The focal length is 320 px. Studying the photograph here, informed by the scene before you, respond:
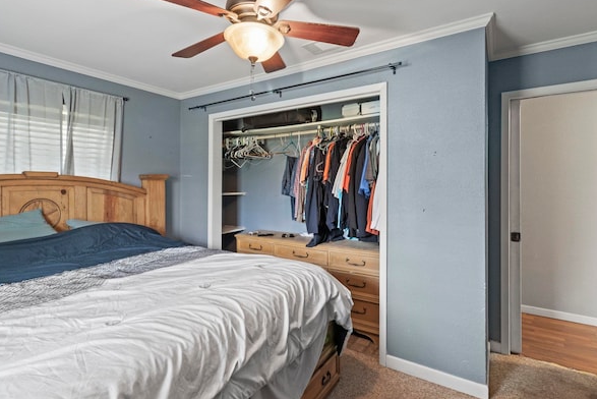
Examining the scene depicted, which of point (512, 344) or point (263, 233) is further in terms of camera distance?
point (263, 233)

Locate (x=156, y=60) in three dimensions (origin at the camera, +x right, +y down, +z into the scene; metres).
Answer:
(-1.19, -1.16, 2.58)

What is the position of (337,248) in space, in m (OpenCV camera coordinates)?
(0.35, 0.45, 2.90)

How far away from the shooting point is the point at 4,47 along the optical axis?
89.6 inches

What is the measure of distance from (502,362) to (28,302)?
2962mm

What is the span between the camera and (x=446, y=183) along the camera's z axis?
211 cm

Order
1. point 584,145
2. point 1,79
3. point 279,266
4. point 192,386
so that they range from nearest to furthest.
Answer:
point 192,386 < point 279,266 < point 1,79 < point 584,145

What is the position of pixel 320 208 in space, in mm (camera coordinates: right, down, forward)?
(208, 80, 2999)

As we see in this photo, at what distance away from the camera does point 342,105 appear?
316cm

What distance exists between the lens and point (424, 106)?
2.17m

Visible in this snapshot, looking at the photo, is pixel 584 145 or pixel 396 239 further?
pixel 584 145

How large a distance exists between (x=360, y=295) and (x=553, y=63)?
2266mm

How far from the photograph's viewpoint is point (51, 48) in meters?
2.32

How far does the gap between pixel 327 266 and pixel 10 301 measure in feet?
7.32

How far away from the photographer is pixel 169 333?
101cm

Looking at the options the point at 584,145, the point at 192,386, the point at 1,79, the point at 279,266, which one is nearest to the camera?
the point at 192,386

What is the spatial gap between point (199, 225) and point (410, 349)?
2.40 metres

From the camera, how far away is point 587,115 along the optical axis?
311cm

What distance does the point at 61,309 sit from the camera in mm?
1171

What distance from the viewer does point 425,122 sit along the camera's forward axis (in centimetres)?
217

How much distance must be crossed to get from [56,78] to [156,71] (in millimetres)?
799

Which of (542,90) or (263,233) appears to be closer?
(542,90)

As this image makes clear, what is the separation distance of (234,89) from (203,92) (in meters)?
0.44
